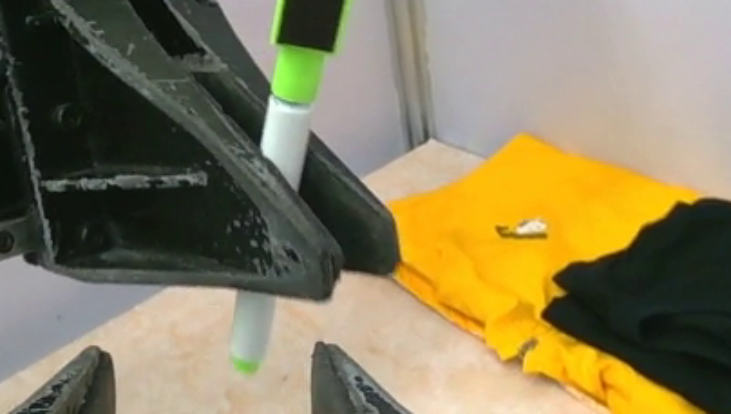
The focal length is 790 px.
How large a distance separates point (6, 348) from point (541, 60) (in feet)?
2.109

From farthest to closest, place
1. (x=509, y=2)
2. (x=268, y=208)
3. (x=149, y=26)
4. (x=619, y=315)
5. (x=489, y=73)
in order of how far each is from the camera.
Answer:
(x=489, y=73) → (x=509, y=2) → (x=619, y=315) → (x=149, y=26) → (x=268, y=208)

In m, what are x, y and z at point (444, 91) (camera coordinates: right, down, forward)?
(0.092, -0.141, 1.005)

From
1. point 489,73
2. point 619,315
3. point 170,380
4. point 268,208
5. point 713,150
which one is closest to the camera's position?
point 268,208

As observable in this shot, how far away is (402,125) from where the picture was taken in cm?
104.9

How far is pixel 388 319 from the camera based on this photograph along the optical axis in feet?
2.412

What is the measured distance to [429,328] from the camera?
71.5cm

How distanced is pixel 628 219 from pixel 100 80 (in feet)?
2.208

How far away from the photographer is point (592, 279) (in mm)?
679

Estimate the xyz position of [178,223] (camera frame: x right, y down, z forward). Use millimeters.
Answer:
(-42, 4, 171)

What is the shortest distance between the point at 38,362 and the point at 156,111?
0.670 meters

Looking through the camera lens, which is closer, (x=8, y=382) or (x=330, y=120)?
(x=8, y=382)

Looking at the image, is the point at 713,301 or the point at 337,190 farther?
the point at 713,301

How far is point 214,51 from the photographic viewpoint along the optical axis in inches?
7.01

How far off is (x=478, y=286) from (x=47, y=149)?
0.563 m

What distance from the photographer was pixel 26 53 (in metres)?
0.172

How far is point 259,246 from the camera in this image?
0.157 metres

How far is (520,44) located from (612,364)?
1.329ft

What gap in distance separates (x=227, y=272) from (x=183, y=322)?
63.2cm

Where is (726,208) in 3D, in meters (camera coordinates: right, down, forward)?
(0.305, 0.003, 0.730)

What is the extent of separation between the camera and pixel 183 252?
6.79 inches

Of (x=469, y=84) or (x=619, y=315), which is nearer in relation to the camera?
(x=619, y=315)

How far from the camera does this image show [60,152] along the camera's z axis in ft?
0.587
